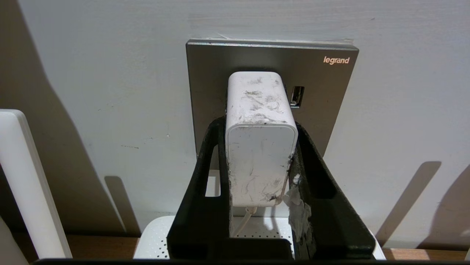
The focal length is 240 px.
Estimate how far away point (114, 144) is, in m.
0.18
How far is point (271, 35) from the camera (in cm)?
12.5
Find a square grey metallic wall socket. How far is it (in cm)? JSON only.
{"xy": [331, 84], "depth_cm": 13.2}
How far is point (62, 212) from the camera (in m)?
0.24
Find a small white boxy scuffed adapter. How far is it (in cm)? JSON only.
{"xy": [259, 140], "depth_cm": 10.3}
